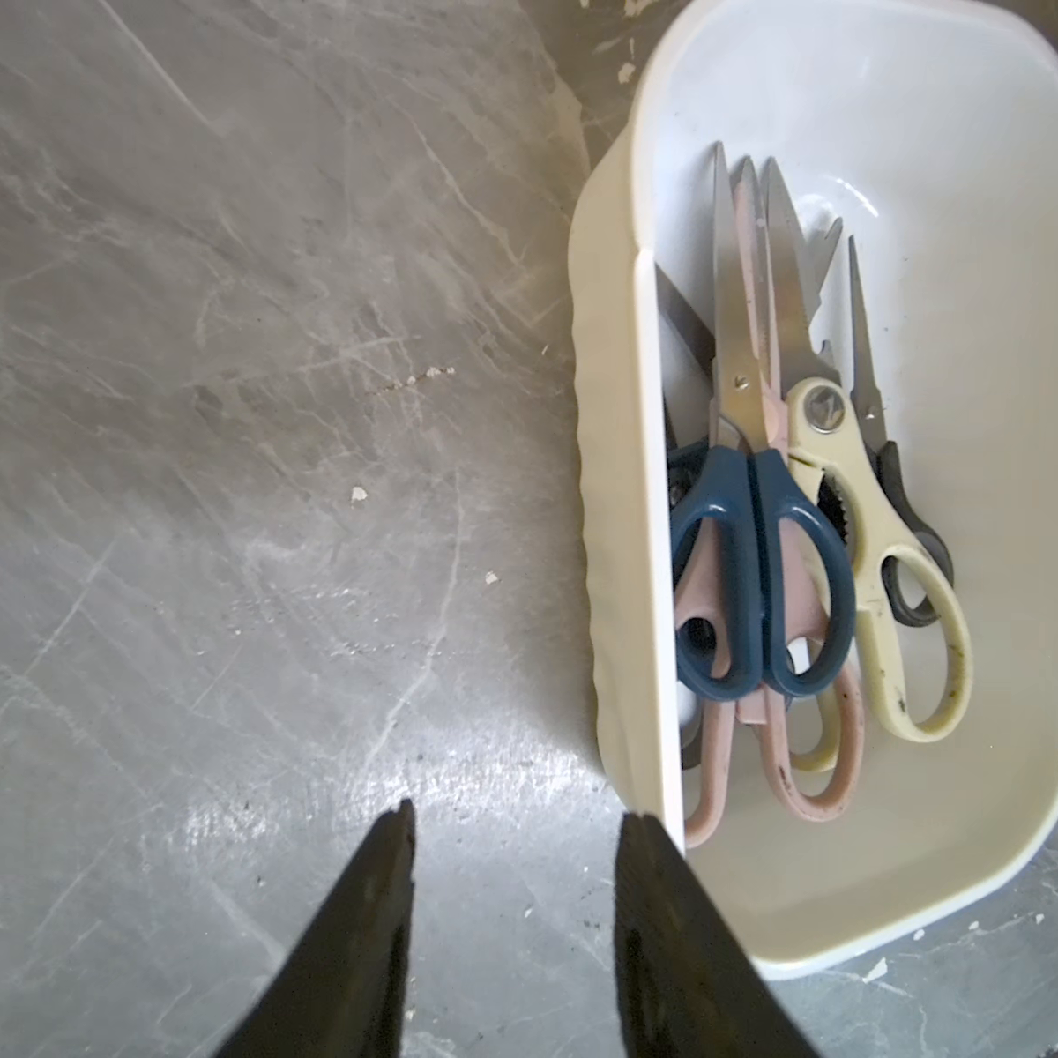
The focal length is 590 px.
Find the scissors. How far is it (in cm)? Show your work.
Location: (741, 497)
Endpoints: (741, 165), (769, 687)
Apparent span = √((769 - 741)² + (687 - 165)²) = 523 px
Physical span ≈ 16.0 cm
Distance = focal length · physical span / apparent span = 590 · 16.0 / 523 = 18.0 cm
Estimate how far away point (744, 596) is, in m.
0.176
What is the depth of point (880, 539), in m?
0.203
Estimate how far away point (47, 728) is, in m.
0.158
